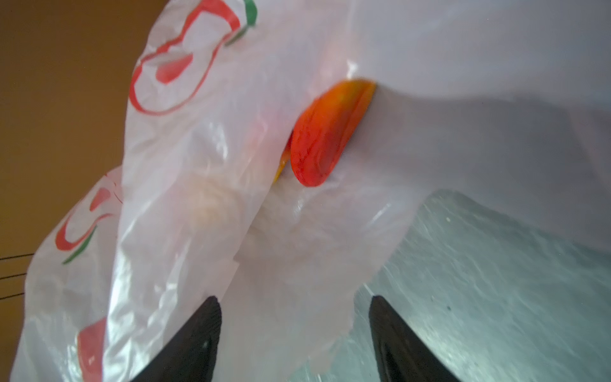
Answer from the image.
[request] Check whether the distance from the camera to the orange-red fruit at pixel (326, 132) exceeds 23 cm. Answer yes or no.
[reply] No
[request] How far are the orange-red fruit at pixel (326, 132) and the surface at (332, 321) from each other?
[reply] Around 16.2 cm
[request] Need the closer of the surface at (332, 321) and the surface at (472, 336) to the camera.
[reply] The surface at (472, 336)
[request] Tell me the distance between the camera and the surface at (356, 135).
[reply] Around 18.6 cm
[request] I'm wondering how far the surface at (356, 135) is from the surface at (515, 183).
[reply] Around 10.5 cm
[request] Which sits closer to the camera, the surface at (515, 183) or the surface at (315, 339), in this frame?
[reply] The surface at (515, 183)
